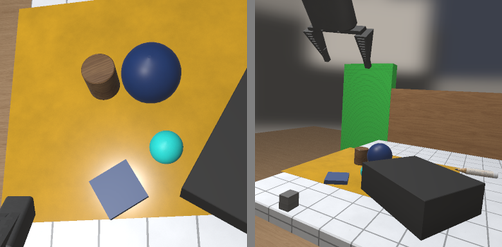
pixel [224, 32] vs pixel [118, 228] farther:
Pixel [224, 32]
the cylinder at [101, 76] camera range:
393 mm
line length the tile at [118, 189] to the ball at [151, 73]:
140 mm
closer to viewer the tile at [118, 189] vs pixel [206, 173]:
Pixel [206, 173]
